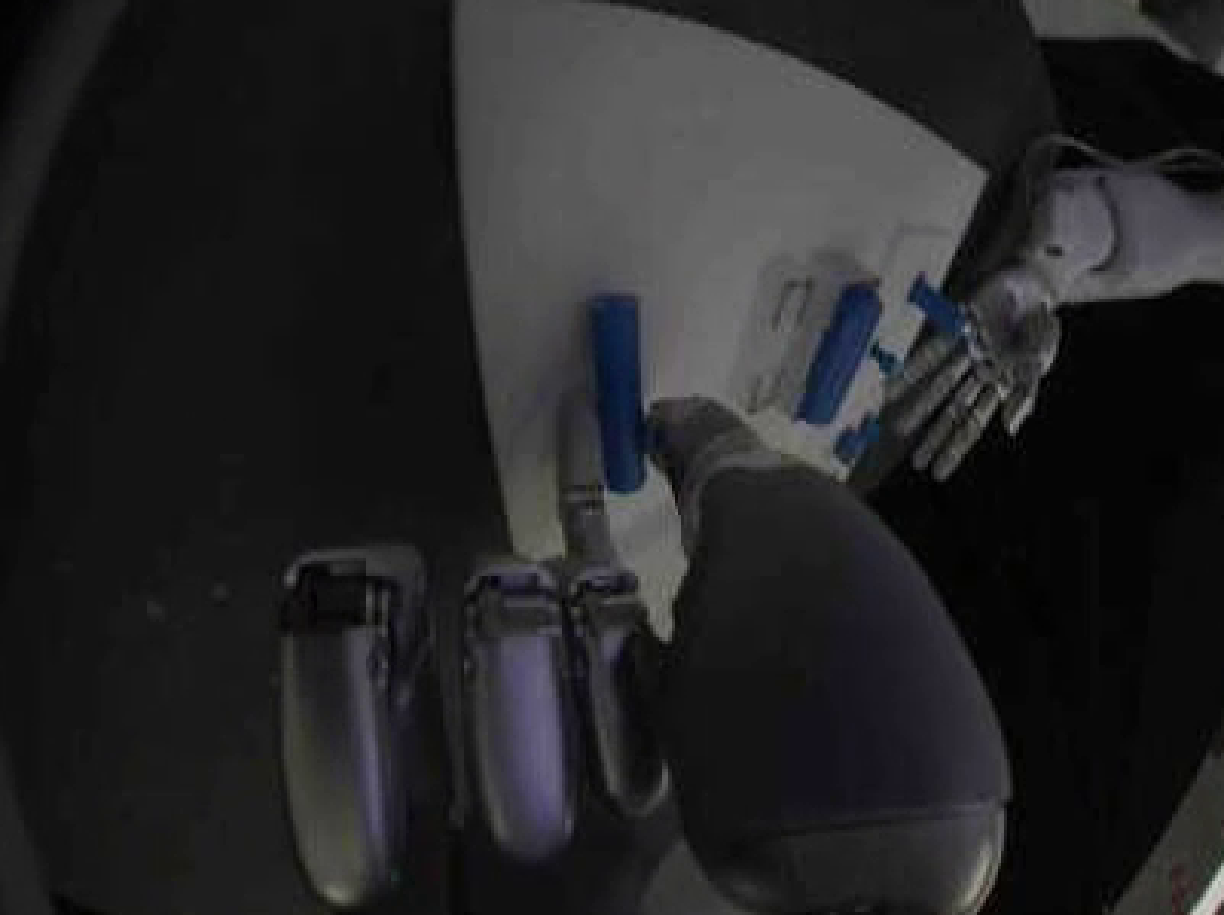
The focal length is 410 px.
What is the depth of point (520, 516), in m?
0.146
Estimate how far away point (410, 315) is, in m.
0.089
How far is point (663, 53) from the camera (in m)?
0.083
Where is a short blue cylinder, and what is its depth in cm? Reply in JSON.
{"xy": [612, 352], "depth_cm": 11.5}
